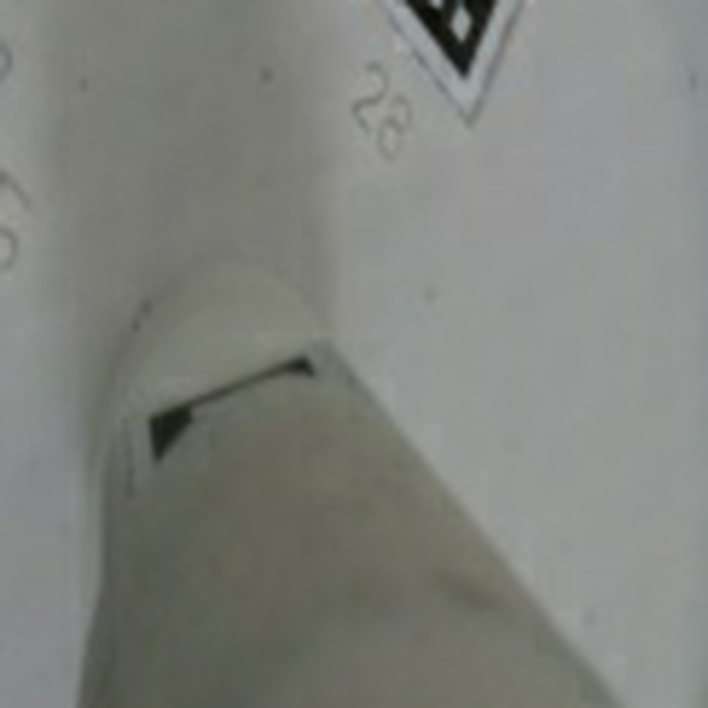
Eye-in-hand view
**Question:** Give me the range from the camera to the point at (589,159). Give it in cm. Answer in a sentence.
**Answer:** The distance from the camera to the point at (589,159) is 15.5 centimeters.

**Question:** please estimate depth for the point at (177,66)
Give it in cm. Answer in a sentence.
**Answer:** The range from the camera to the point at (177,66) is 13.6 centimeters.

**Question:** Estimate the distance between the camera and the point at (269,206). Give it in cm. Answer in a sentence.
**Answer:** Relative to the camera, the point at (269,206) sits at a depth of 14.3 centimeters.

**Question:** Say the depth of the point at (658,339). Give it in cm. Answer in a sentence.
**Answer:** The point at (658,339) appears at a camera distance of 16.0 centimeters.

**Question:** ok so the point at (560,560) and the point at (177,43), which one is further away from the camera in this shot
Answer in a sentence.
**Answer:** Of the pair the point at (560,560) and the point at (177,43), the one farther out is the point at (560,560).

**Question:** Distance from camera to the point at (461,72): does it exceed 9 centimeters?
**Answer:** yes

